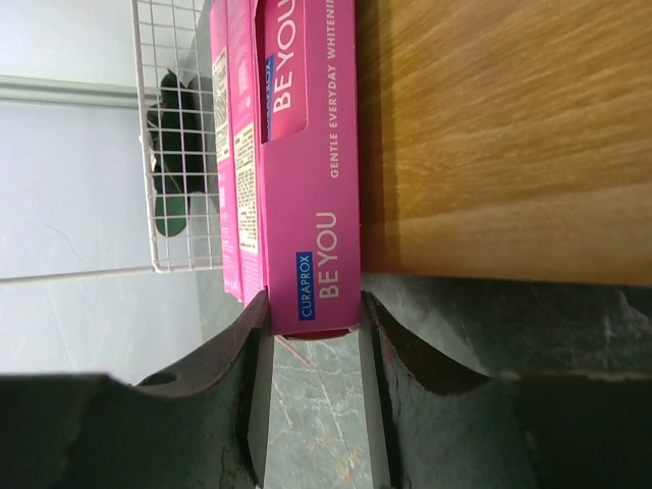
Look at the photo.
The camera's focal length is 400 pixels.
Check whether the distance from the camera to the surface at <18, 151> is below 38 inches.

yes

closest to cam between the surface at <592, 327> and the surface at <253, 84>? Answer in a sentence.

Of the surface at <592, 327> and the surface at <253, 84>, nearest the camera position is the surface at <592, 327>.

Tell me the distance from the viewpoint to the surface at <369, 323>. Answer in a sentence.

Looking through the camera, the surface at <369, 323> is about 4.4 inches away.

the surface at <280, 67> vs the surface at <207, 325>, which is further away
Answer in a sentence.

Given the surface at <280, 67> and the surface at <207, 325>, the farther one from the lens is the surface at <207, 325>.

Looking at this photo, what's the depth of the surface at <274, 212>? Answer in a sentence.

The distance between the lens and the surface at <274, 212> is 5.0 inches.

